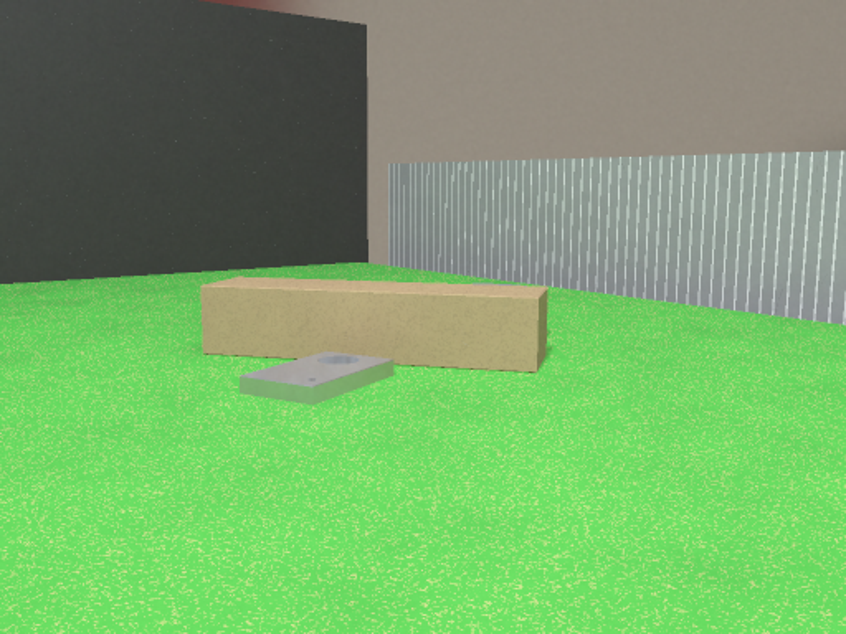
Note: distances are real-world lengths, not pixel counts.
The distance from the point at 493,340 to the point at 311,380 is 12.2 centimetres.
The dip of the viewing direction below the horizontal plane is 9°.
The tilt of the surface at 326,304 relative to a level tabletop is 90°.
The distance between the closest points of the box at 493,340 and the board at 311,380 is 1.4 centimetres.
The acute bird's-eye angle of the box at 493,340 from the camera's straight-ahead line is 76°.
